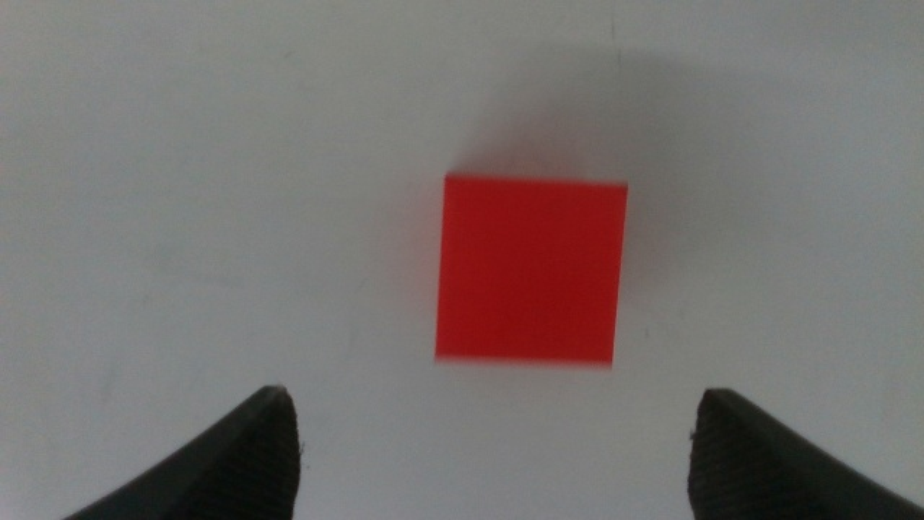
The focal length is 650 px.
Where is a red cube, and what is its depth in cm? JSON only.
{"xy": [530, 257], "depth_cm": 17.1}
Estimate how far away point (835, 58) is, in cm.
22.2
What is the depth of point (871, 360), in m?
0.242
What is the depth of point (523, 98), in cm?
21.9
